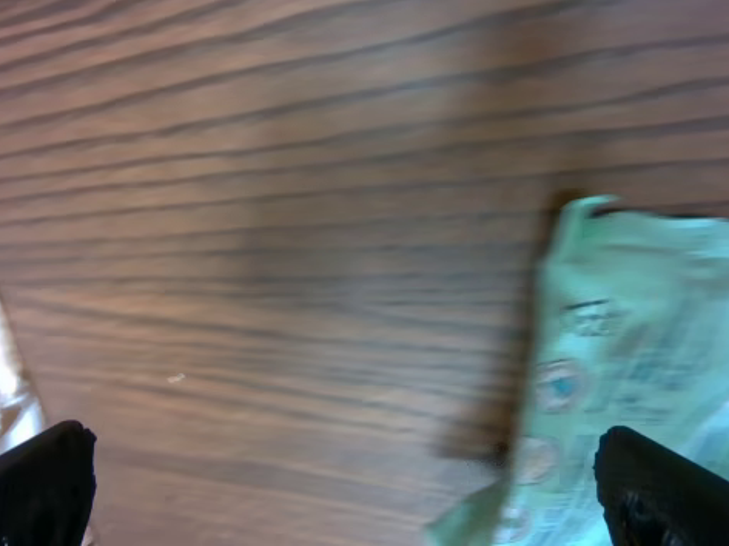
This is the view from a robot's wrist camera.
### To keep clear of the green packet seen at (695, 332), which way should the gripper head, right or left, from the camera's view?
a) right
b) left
b

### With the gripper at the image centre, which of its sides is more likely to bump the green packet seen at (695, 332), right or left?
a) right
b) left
a

